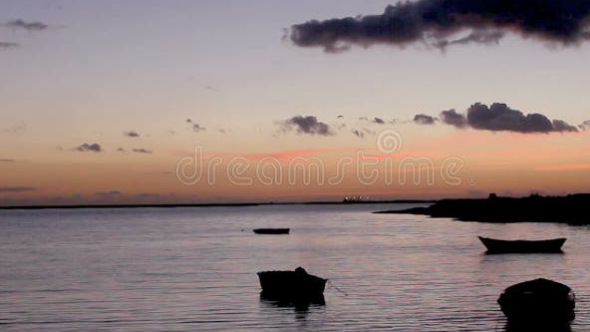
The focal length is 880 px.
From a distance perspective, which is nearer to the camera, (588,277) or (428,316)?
(428,316)

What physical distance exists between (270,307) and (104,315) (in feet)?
32.1

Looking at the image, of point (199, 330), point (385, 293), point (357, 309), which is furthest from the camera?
point (385, 293)

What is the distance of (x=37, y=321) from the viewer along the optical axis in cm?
4920

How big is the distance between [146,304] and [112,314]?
4774 millimetres

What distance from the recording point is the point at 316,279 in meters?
55.8

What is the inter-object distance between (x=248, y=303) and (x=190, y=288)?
12479 millimetres

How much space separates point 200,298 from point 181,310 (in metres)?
7.23

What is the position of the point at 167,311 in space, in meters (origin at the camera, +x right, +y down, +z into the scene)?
(-7.51, 8.61, 52.56)

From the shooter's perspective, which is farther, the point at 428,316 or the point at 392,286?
the point at 392,286

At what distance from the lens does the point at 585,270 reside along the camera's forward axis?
79078 mm

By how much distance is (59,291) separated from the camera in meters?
67.8

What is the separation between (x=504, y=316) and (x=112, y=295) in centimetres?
2961

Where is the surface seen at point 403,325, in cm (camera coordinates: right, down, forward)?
(547, 807, 4448)

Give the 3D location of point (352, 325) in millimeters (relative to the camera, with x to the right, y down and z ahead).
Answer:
(2959, 8225, 45450)

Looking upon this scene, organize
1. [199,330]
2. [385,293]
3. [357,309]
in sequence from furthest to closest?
[385,293], [357,309], [199,330]

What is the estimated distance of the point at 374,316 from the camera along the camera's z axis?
48.7 m

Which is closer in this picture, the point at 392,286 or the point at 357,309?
the point at 357,309

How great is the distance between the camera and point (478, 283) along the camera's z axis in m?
68.2

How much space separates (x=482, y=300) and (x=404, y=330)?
14.4 meters

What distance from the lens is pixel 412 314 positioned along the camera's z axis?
48918 millimetres

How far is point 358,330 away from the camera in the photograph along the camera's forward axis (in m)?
43.5

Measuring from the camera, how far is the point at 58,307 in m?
56.6
